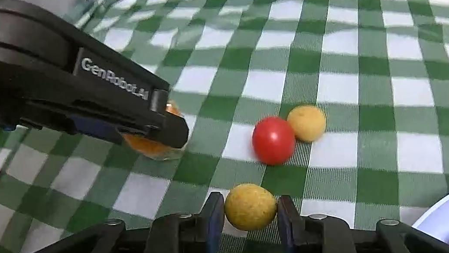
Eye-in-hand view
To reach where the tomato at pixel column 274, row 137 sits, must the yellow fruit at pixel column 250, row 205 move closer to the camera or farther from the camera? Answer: Farther.
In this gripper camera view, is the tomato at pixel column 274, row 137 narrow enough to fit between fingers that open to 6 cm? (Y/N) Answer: Y.
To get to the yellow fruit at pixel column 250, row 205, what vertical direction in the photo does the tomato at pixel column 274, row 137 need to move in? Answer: Down.
